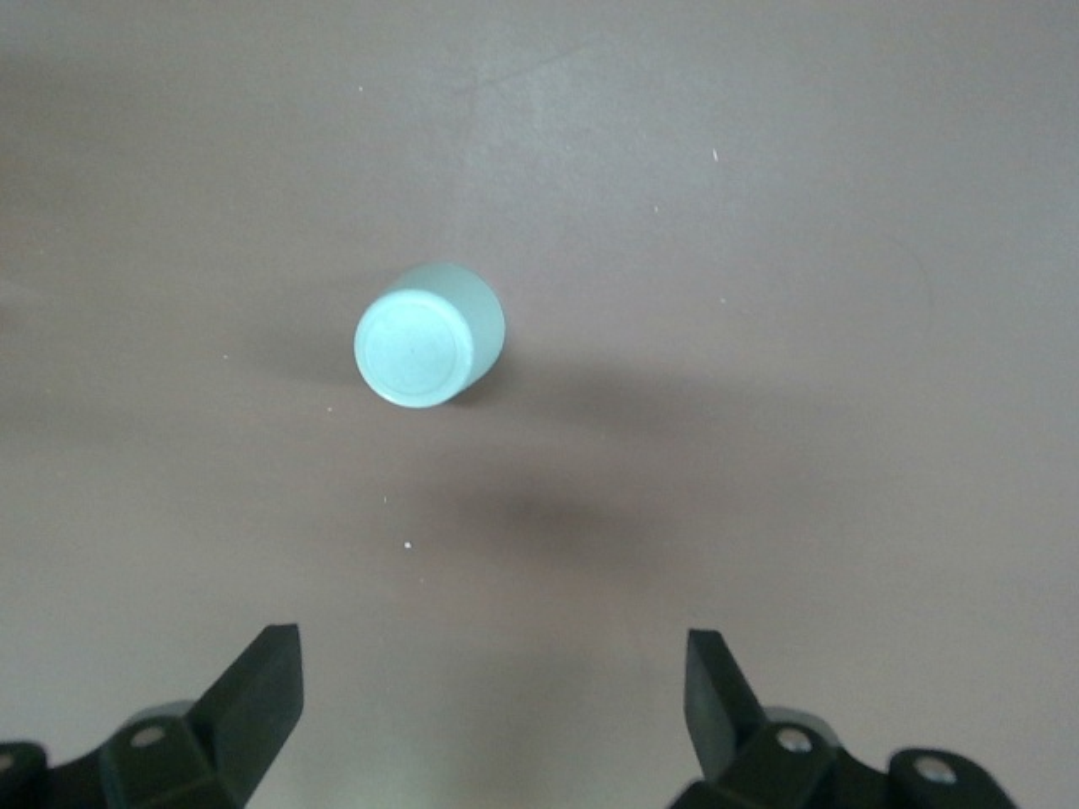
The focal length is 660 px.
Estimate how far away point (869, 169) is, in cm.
35.4
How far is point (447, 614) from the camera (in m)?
0.43
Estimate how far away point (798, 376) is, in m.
0.39
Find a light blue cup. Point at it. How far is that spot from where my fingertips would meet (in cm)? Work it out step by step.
Where the fingertips would meet: at (500, 644), depth ~ 16.4 cm
Light blue cup: at (432, 332), depth ~ 30.2 cm
Ahead = object depth - fingertip depth = 30.2 - 16.4 = 13.8 cm
Right of the fingertips ~ -4.1 cm
Down from the fingertips ~ -9.4 cm
Straight-line distance = sqrt(ahead**2 + right**2 + down**2) = sqrt(13.8**2 + (-4.1)**2 + (-9.4)**2) = 17.2 cm
